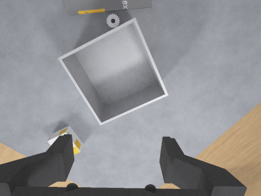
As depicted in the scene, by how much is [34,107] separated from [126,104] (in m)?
0.248

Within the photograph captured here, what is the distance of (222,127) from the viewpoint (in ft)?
1.599

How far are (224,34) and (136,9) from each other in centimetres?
21.1

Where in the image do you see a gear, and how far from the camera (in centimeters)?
(110,19), 36.6 centimeters

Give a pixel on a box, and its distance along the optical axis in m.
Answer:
(67, 130), 0.453 m

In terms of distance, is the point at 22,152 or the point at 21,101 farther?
the point at 22,152

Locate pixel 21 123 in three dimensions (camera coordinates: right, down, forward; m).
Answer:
(-0.298, 0.069, 0.466)

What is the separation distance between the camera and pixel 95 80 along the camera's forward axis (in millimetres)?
424

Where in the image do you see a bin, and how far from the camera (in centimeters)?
[115,72], 41.8 centimeters

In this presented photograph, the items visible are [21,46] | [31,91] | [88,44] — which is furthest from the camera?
[31,91]

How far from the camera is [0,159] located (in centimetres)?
135.5

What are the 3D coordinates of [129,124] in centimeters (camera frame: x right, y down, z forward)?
(-0.2, 7.3, 47.6)

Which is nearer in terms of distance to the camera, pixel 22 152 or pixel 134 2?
pixel 134 2

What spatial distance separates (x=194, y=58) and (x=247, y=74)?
14.6 centimetres

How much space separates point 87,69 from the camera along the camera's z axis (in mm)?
414

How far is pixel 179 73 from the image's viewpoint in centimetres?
42.6

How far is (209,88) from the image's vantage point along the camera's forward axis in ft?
1.454

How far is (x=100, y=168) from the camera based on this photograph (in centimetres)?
53.2

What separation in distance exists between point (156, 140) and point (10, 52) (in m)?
0.434

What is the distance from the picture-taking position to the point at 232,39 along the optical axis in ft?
1.310
